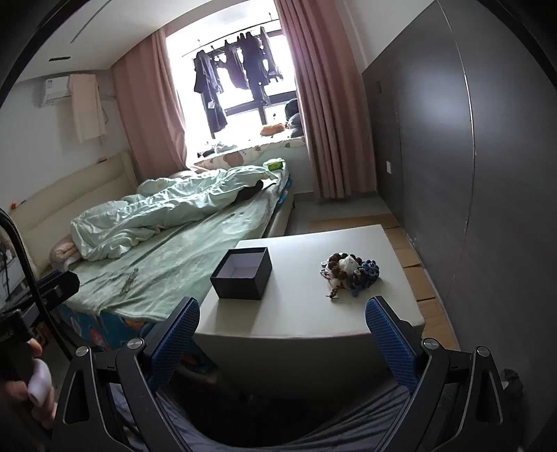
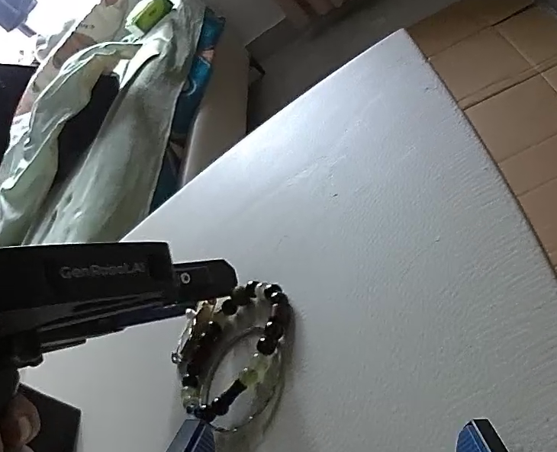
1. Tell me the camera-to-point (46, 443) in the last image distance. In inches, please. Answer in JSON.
{"answer_in": 10.3}
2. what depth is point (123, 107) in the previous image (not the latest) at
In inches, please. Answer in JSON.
{"answer_in": 67.6}
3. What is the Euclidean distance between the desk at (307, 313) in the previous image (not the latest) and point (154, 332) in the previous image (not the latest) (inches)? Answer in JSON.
{"answer_in": 12.9}
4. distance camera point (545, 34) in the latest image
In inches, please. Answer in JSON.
{"answer_in": 33.6}
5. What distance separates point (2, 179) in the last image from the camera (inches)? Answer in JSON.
{"answer_in": 48.1}
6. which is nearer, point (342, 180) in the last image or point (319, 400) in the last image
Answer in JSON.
{"answer": "point (319, 400) in the last image"}
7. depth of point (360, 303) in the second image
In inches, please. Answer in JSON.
{"answer_in": 6.9}
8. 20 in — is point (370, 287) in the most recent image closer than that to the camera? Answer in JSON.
{"answer": true}
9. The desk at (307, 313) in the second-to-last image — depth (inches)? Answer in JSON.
{"answer_in": 14.6}
